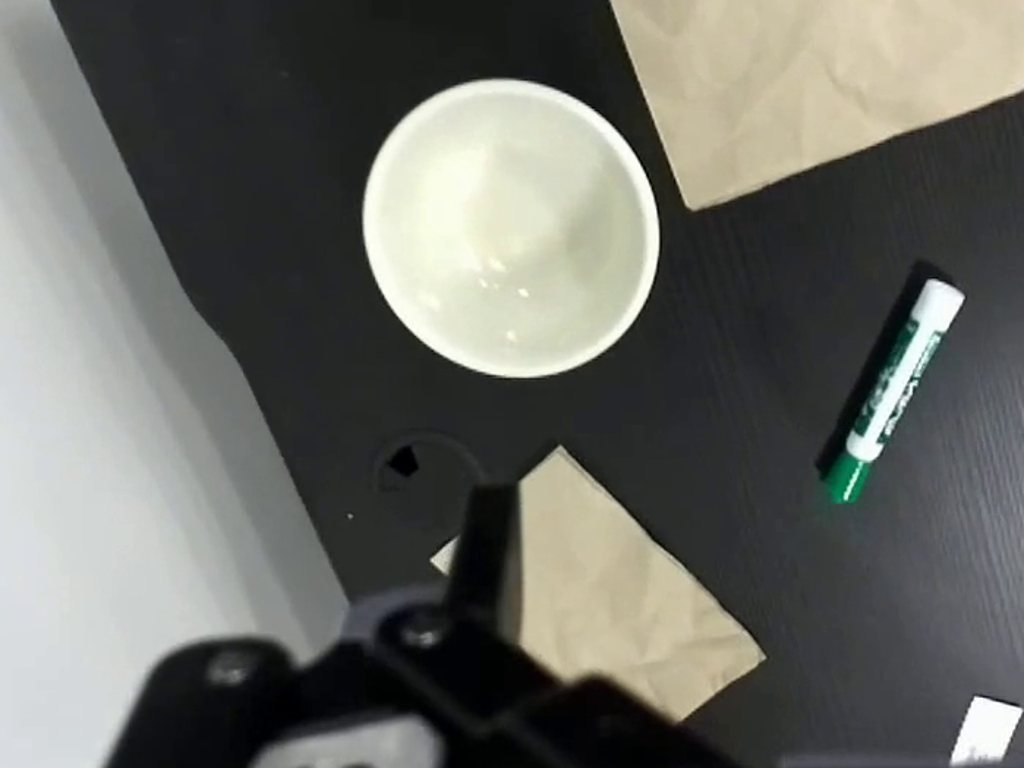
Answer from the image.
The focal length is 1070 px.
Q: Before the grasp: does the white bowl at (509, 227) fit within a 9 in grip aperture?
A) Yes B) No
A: A
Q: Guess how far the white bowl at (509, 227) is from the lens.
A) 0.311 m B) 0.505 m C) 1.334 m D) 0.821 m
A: B
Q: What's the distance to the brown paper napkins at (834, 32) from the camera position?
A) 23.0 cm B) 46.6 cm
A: B
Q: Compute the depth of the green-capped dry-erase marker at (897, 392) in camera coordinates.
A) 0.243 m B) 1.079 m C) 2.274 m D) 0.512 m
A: D
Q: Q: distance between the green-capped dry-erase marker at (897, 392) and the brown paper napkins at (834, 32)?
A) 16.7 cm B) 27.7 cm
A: A
